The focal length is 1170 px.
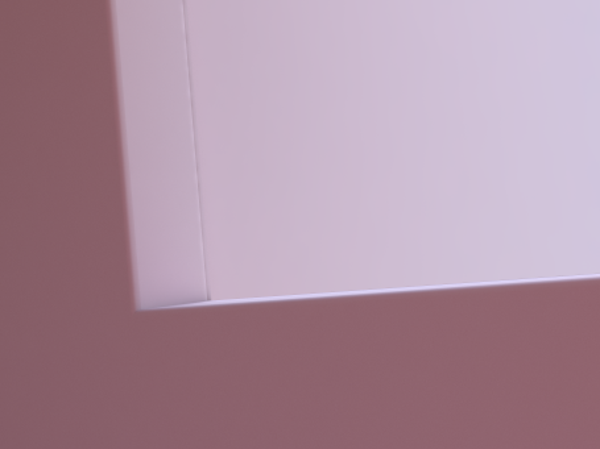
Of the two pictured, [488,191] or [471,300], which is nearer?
[471,300]

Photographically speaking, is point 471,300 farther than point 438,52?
No

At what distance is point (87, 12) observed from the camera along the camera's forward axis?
295 cm

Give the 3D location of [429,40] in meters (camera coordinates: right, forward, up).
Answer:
(0.42, 3.85, 0.60)

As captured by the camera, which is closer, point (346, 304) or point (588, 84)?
point (346, 304)

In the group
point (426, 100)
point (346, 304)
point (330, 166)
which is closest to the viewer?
point (346, 304)

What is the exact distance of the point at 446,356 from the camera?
215cm

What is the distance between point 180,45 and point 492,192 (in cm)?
143

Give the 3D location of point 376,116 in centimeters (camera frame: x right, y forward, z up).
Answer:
(24, 364, 33)

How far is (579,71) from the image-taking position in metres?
4.46

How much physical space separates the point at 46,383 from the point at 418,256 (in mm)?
1255

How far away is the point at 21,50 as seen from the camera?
10.4 feet

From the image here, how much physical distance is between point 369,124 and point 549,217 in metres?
0.97

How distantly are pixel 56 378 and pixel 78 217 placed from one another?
45 cm

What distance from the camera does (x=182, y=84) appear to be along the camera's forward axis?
9.90 ft

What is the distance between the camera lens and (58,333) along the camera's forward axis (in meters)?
3.09

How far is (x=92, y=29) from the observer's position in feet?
9.62

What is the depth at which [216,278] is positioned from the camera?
3.13m

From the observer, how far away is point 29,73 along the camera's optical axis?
3.15m

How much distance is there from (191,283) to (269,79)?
2.28 feet

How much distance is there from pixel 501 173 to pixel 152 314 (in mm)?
1696

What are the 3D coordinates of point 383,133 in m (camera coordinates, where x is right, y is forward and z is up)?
(0.26, 3.65, 0.28)

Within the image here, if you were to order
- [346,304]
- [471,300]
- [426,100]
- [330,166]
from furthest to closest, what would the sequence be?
[426,100] > [330,166] > [346,304] > [471,300]
